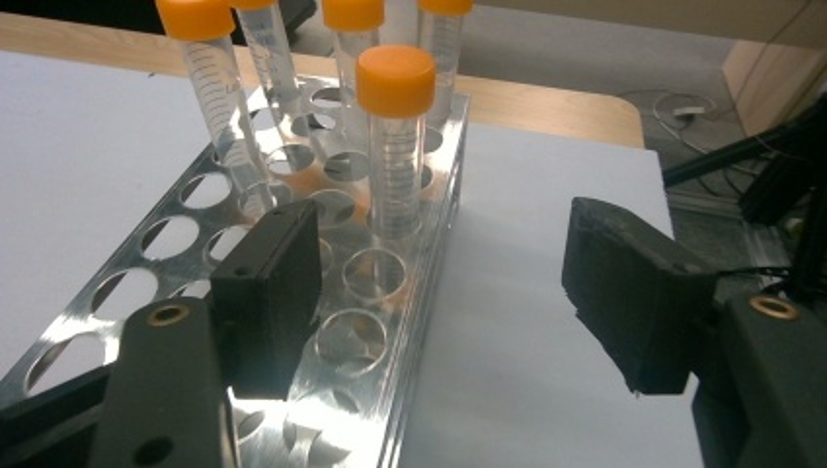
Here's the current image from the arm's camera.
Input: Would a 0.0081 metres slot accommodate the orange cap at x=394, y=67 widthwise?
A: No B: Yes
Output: A
